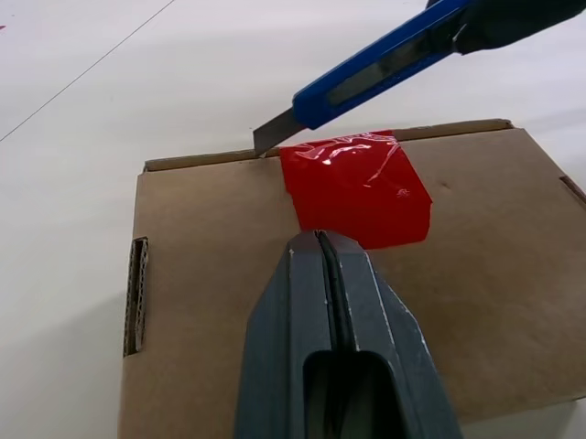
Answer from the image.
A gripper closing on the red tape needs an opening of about 1.7 in.
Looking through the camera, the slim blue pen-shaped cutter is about 4.2 in away.
